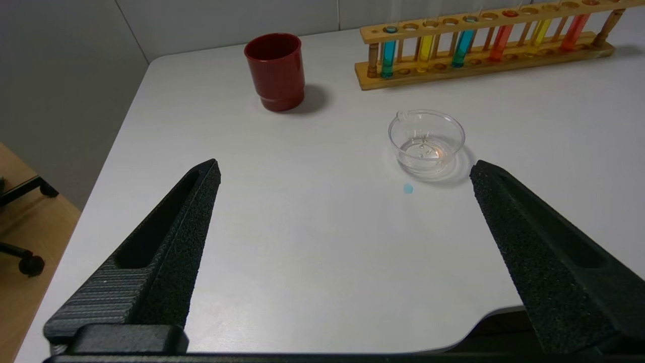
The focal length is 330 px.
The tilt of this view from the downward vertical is 40°.
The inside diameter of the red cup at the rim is 2.9 inches.
